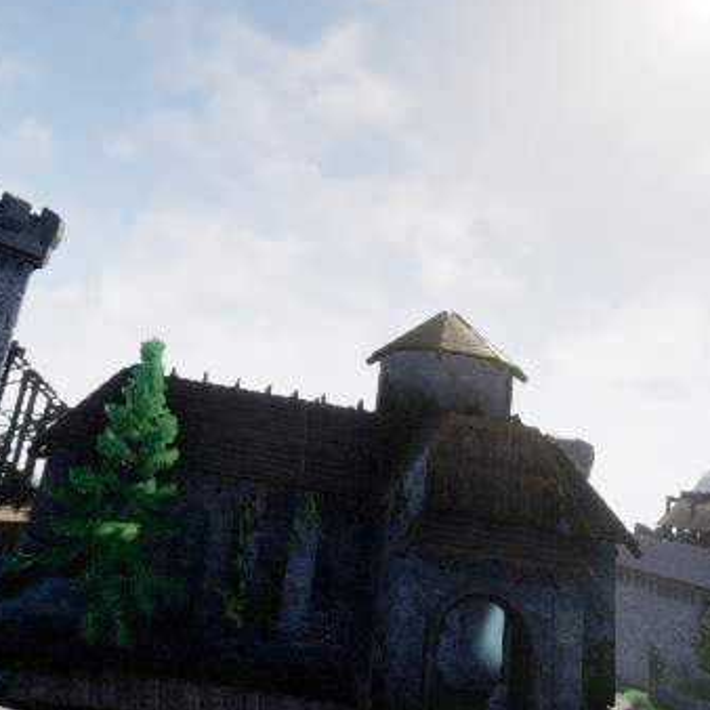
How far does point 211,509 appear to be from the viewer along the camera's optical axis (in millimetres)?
24873

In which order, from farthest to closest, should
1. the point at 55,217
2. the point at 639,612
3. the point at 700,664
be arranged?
the point at 639,612
the point at 700,664
the point at 55,217

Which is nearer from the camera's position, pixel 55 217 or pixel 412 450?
pixel 412 450

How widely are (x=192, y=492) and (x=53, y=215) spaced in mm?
22447

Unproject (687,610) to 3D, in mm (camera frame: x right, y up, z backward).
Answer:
(23229, -17435, -54497)

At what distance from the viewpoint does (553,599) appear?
23718 millimetres

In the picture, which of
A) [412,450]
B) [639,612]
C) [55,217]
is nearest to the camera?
[412,450]

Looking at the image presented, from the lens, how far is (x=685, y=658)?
5432 cm

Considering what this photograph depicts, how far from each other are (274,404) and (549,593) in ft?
37.1

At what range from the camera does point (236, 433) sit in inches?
1016

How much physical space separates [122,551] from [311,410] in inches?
337

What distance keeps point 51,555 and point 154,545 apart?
453cm

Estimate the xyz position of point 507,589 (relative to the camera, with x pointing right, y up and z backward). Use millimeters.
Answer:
(4620, -7131, -23474)

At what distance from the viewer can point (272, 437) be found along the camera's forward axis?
85.6 ft

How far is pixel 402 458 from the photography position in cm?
2547

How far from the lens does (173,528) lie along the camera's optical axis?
23.0 metres

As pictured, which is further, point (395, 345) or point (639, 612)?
point (639, 612)

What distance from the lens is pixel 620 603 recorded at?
205 ft

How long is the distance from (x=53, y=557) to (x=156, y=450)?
4.13m

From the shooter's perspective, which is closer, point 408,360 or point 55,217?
point 408,360

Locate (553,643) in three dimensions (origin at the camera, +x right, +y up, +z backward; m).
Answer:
(5.95, -8.66, -23.48)

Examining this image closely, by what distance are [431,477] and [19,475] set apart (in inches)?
1226

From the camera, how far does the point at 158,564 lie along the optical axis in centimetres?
2428
